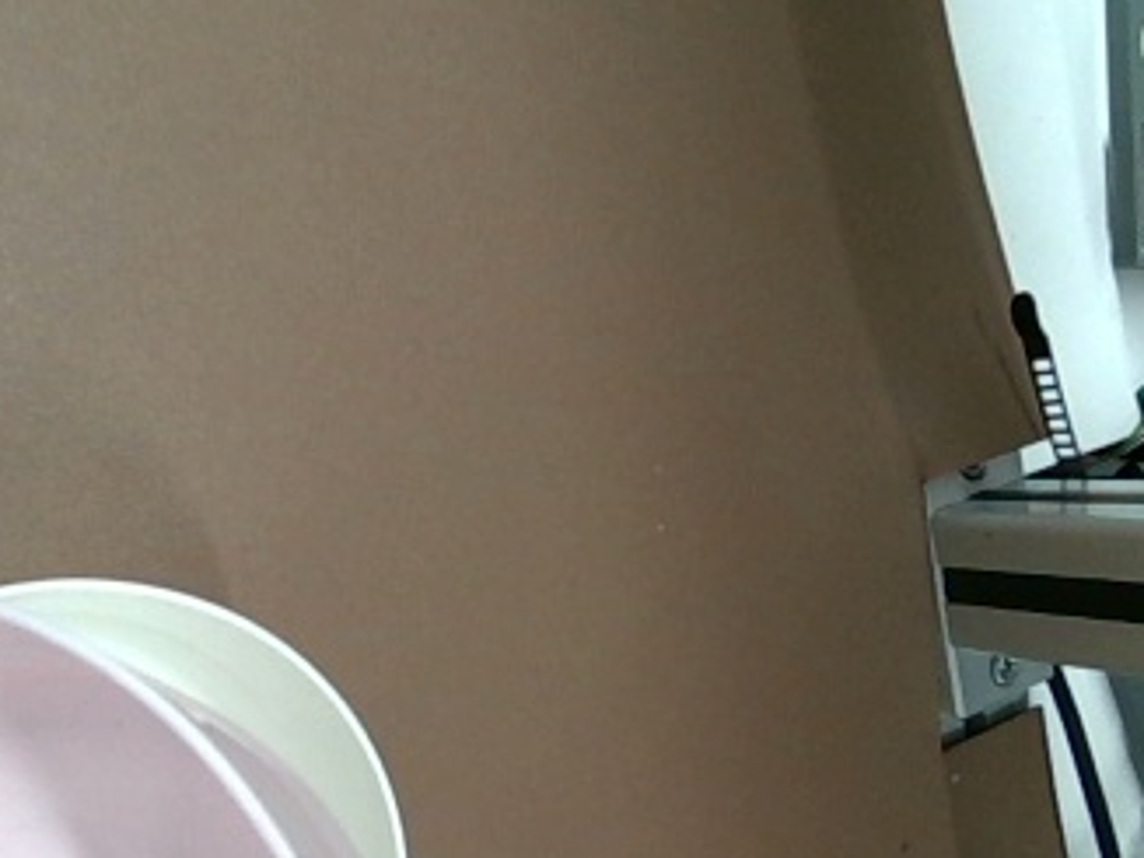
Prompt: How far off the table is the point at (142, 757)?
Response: 88 mm

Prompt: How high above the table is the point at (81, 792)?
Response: 80 mm

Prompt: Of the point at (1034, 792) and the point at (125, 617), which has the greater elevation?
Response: the point at (125, 617)

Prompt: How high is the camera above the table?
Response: 271 mm

